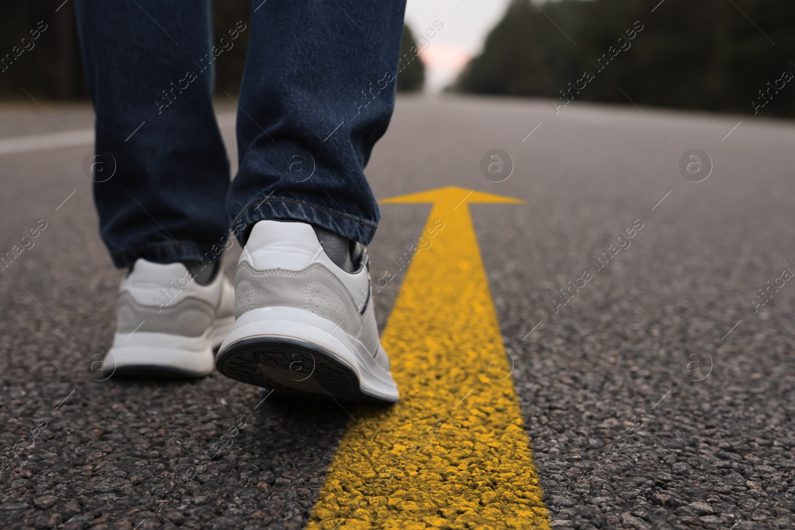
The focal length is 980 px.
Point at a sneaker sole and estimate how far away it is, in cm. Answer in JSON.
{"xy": [303, 357], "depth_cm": 61.3}
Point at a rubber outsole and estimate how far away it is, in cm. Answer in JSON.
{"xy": [292, 369], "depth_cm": 62.5}
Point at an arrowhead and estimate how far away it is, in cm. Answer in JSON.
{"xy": [451, 197], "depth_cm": 183.6}
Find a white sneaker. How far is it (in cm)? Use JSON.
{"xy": [304, 319], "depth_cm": 61.9}
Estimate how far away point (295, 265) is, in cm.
63.1
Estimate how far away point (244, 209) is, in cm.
65.4
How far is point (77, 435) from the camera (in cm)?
65.2
